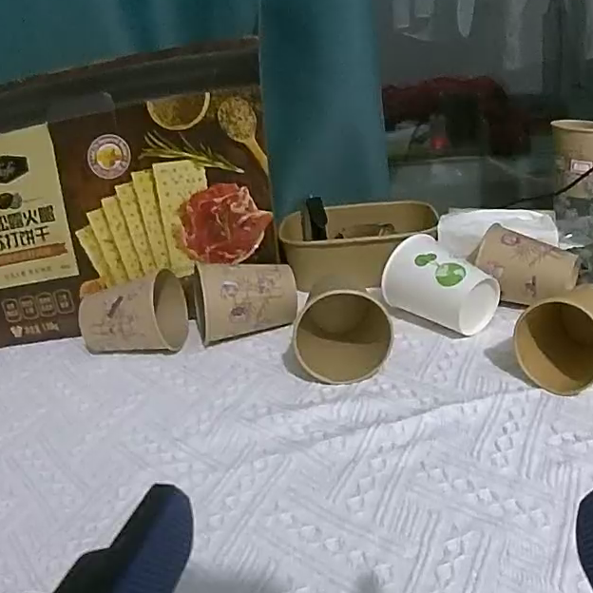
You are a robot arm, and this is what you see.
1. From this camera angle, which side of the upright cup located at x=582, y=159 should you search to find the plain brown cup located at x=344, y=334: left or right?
left
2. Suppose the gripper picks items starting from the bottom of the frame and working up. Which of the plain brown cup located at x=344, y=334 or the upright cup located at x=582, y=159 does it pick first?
the plain brown cup
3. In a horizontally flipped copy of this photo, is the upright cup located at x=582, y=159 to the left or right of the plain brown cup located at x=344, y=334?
left
